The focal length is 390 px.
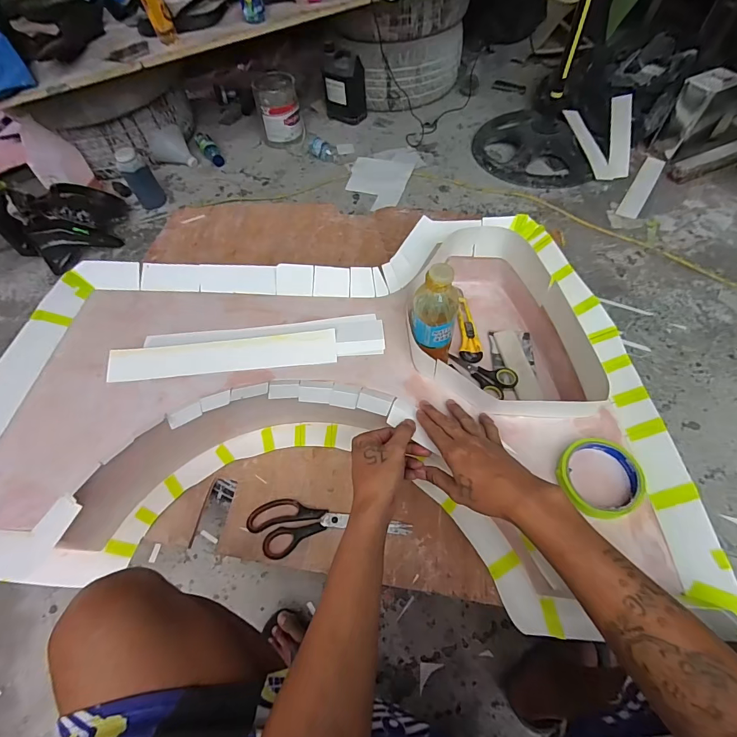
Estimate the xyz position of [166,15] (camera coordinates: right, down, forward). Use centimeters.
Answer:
(-57.5, -100.3, 111.1)

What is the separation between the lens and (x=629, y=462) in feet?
1.504

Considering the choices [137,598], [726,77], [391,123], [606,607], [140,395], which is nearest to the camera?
[606,607]

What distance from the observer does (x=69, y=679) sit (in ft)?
1.065

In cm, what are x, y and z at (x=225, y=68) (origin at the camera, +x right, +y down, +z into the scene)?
(-73.6, -154.6, 201.1)

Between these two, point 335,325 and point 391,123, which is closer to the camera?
point 335,325

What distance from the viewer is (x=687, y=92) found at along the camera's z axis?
4.230 feet

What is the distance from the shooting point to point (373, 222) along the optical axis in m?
0.950

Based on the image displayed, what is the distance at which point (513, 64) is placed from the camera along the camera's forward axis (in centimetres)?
201.0

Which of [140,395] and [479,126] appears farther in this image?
[479,126]

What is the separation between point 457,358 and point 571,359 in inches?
6.75

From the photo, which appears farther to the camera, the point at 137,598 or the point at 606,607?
the point at 137,598

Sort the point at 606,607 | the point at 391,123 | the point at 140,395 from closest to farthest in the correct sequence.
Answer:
the point at 606,607 → the point at 140,395 → the point at 391,123

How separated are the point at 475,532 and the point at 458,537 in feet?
0.080

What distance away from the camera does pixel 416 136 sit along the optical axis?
1590mm

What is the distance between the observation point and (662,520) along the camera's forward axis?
16.98 inches

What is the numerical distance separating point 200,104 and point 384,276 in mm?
1808

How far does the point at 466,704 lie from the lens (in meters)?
0.645

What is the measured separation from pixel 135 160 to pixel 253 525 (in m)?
1.379

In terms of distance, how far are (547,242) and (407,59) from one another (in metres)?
1.363

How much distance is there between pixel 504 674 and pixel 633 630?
49.7 centimetres

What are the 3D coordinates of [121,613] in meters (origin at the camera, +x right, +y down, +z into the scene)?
(-0.226, 0.225, 0.358)

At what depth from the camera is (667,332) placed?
101.8 centimetres
